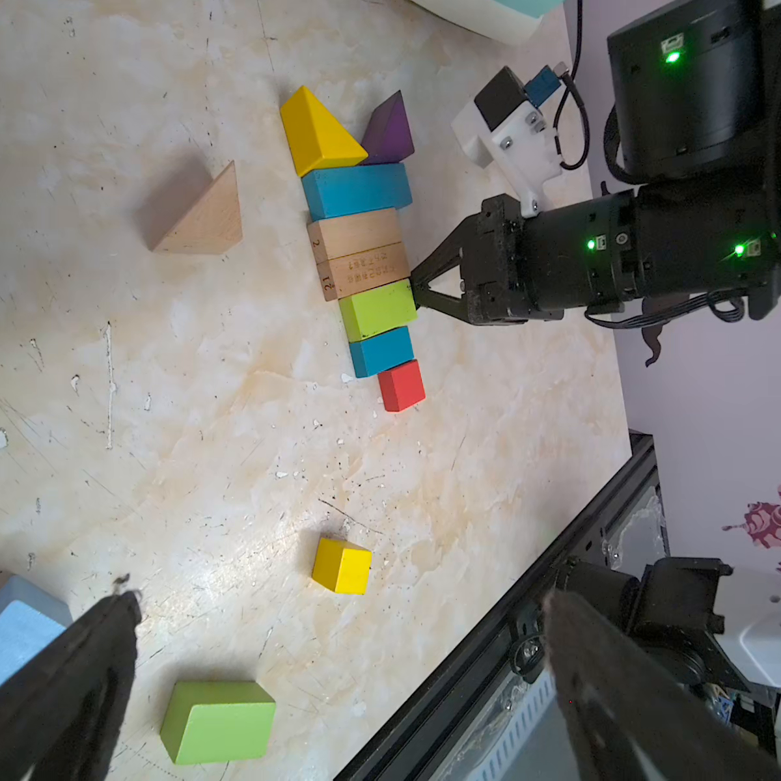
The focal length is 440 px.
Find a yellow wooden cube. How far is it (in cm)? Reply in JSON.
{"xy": [343, 562], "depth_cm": 26.8}
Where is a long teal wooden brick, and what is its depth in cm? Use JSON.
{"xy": [365, 188], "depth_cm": 30.5}
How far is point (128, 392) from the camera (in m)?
0.22
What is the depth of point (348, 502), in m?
0.30
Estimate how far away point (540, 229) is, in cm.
25.8
